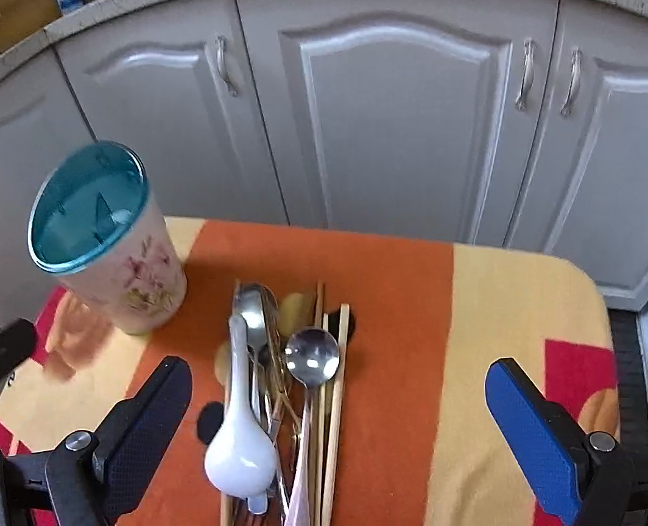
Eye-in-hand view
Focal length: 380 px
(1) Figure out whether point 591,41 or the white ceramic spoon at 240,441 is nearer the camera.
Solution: Closer: the white ceramic spoon at 240,441
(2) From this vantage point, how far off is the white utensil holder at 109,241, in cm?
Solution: Looks like 23 centimeters.
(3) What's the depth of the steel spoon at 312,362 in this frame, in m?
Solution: The depth is 0.26 meters.
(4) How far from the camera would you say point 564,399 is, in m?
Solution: 0.23 meters.
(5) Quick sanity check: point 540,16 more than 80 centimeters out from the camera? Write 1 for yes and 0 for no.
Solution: 0
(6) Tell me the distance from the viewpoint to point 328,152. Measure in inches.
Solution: Maybe 25 inches.
